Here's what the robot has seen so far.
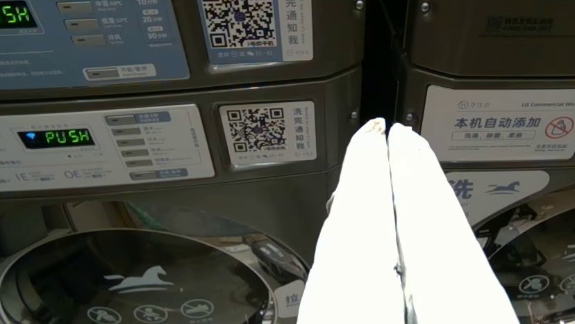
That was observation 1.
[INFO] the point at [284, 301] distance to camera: 30.6 in
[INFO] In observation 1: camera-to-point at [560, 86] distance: 18.3 in
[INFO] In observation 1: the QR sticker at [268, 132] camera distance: 20.6 in
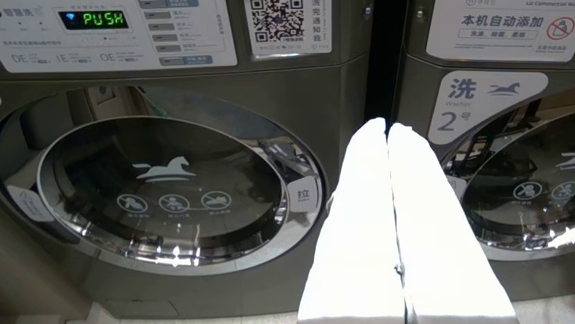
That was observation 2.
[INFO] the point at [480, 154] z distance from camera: 29.2 in
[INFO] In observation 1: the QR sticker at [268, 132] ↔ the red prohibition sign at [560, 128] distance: 13.6 in
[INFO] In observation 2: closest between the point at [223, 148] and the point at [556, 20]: the point at [556, 20]
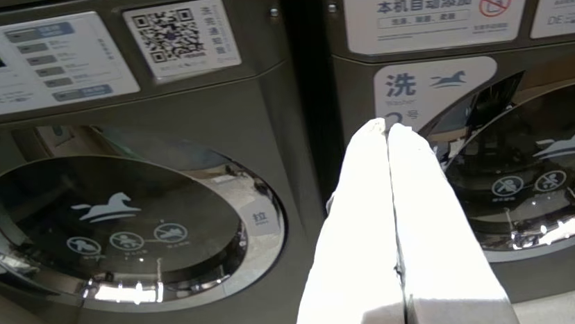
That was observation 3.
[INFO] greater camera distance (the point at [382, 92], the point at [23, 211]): the point at [23, 211]
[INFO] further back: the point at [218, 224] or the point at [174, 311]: the point at [174, 311]
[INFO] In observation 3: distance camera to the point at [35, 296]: 38.2 in
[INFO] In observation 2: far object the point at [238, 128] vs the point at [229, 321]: the point at [229, 321]
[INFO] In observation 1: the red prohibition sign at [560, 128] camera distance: 19.9 in
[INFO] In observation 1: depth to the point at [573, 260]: 28.4 in
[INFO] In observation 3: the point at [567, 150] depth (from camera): 27.2 in
